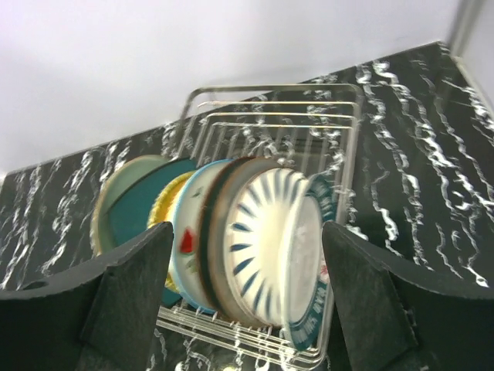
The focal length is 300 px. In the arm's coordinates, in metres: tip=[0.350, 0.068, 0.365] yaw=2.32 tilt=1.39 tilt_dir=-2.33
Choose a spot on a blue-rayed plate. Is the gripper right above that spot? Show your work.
Blue-rayed plate: at (258, 216)
Going straight down, the gripper lands at: (317, 306)
Gap right in the picture ≈ -0.052 m
Gap up in the picture ≈ 0.098 m
Picture right, in the arm's axes = (cos(yaw), sin(yaw)) = (cos(2.32), sin(2.32)) = (-0.681, 0.732)
Picture up, in the arm's axes = (-sin(yaw), cos(yaw)) = (-0.732, -0.681)
Move = gap right · picture right + gap up · picture up = -0.052 · (-0.681, 0.732) + 0.098 · (-0.732, -0.681) = (-0.036, -0.105) m
Goal = tip + move = (0.350, 0.068) + (-0.036, -0.105) = (0.314, -0.037) m
Length of the move = √((-0.036)² + (-0.105)²) = 0.111 m
Lined up (within 0.02 m)? 0.111 ≥ 0.02, so no
